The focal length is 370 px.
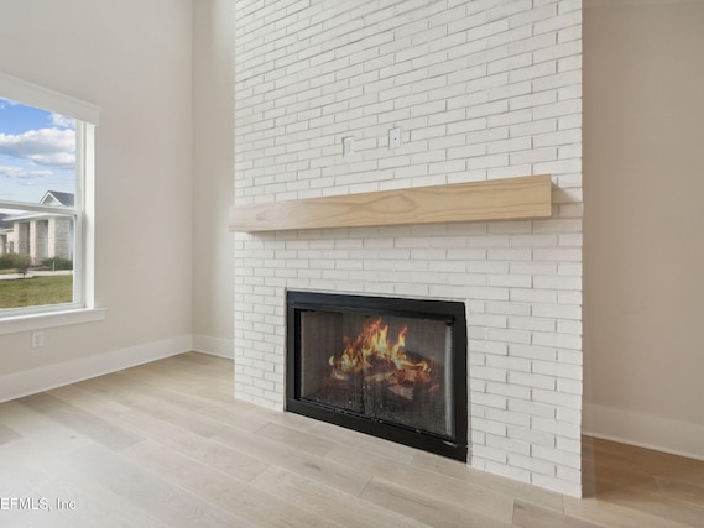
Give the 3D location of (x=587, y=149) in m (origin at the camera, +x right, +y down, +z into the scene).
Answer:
(1.38, -0.68, 2.23)

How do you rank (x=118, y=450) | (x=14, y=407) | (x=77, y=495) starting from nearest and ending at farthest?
(x=77, y=495), (x=118, y=450), (x=14, y=407)

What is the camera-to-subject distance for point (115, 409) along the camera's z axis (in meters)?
2.45

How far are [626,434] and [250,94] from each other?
10.7 ft

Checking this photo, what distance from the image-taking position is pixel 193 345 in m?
3.99

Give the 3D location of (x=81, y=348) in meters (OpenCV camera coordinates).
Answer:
(-2.30, 0.71, 3.01)

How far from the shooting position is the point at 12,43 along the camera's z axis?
2.55 meters

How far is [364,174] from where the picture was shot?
2228 mm

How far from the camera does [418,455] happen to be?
200 cm

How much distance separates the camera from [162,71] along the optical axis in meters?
3.64

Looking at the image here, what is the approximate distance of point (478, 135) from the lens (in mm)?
1897

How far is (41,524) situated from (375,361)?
66.8 inches

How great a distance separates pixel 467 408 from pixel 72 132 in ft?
12.1

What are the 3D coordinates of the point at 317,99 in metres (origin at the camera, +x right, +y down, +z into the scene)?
(-0.23, -1.07, 2.38)

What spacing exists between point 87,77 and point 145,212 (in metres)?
1.20

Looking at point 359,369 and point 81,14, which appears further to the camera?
point 81,14

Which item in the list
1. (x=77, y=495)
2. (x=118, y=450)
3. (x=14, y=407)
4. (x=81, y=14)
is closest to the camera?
(x=77, y=495)

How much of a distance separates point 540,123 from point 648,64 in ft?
3.11

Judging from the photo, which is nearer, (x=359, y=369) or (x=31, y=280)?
(x=359, y=369)

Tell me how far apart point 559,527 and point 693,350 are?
1279 millimetres

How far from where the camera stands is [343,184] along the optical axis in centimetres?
230

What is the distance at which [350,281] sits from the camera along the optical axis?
228 cm

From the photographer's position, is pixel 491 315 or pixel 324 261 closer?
pixel 491 315
